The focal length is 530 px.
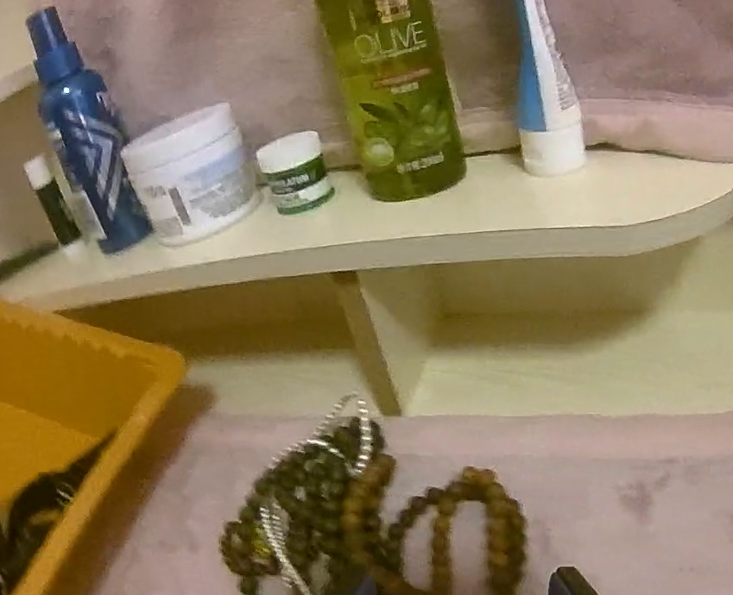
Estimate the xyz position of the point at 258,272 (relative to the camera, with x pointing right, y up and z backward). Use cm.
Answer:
(-5.0, 1.2, -26.6)

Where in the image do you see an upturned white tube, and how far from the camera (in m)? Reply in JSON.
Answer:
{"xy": [541, 38], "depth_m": 0.211}

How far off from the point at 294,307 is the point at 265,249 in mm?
114

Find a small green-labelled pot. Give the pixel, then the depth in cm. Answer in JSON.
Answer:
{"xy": [292, 172], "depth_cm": 27.5}

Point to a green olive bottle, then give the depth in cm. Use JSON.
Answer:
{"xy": [389, 28], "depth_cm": 22.4}

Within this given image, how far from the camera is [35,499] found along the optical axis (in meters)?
0.252

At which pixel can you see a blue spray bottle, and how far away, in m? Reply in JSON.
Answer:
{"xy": [84, 131], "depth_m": 0.286}

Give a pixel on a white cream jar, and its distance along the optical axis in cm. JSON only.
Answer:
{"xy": [192, 172], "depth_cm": 27.9}

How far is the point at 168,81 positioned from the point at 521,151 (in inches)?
7.54

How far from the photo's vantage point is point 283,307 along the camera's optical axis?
0.377 metres

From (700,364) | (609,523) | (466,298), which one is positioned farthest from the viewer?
(466,298)

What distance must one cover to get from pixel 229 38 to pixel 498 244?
17.9 cm

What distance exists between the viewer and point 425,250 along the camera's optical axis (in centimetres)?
23.0

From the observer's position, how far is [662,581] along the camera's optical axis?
15.8cm

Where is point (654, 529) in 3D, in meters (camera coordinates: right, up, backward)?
(0.102, -0.081, -0.176)

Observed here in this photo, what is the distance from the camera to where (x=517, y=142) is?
0.869ft

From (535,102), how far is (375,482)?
0.561 feet

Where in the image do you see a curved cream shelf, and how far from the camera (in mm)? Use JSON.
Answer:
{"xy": [550, 210], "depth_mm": 214}

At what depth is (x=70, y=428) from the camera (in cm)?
33.1

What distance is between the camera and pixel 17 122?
37.3 centimetres

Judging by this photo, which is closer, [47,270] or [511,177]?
[511,177]

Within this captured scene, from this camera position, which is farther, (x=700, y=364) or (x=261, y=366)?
(x=261, y=366)

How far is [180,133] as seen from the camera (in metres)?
0.276
